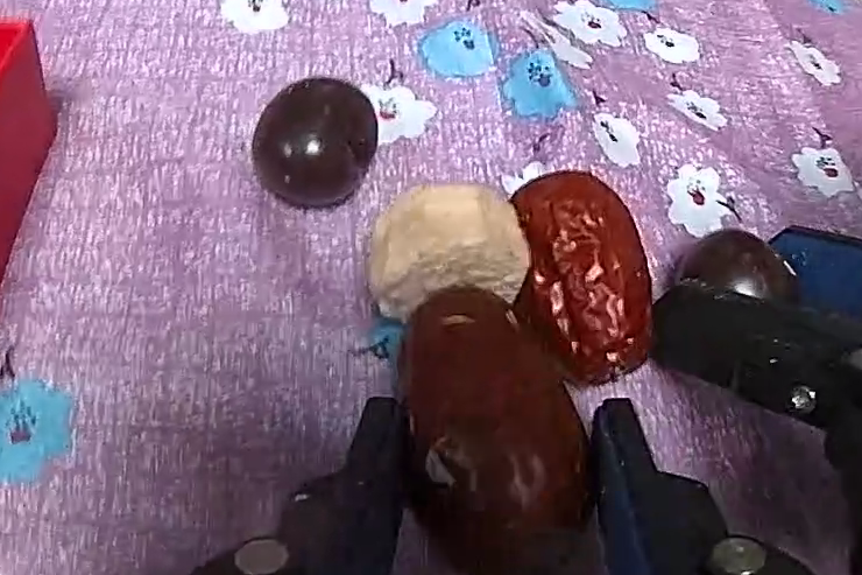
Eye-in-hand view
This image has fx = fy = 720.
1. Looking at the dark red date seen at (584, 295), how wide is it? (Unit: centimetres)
about 2.5 cm
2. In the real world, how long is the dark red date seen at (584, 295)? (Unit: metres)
about 0.043 m
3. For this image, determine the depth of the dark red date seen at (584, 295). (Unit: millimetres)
about 135 mm
